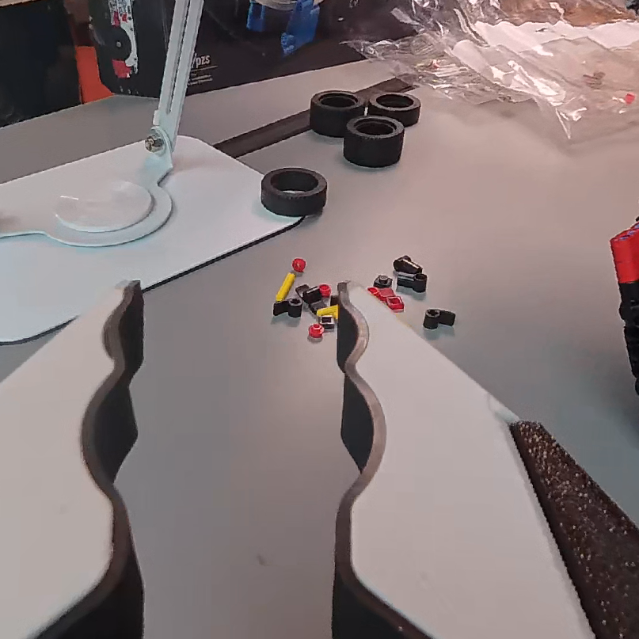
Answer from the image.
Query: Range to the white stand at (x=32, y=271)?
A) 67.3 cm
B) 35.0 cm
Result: B)
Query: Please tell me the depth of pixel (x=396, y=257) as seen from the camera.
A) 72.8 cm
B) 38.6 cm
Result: B)
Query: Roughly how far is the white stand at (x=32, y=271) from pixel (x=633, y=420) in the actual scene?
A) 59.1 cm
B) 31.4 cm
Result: B)
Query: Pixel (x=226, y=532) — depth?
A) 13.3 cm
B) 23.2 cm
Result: B)
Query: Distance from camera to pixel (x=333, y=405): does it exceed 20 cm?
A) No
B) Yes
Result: B)
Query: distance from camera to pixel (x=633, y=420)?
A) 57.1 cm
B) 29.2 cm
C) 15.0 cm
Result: B)
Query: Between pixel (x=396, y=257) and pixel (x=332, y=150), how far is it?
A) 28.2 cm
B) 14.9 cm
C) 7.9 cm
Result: B)
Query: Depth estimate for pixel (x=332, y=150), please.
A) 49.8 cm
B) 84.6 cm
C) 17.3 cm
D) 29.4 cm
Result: A)
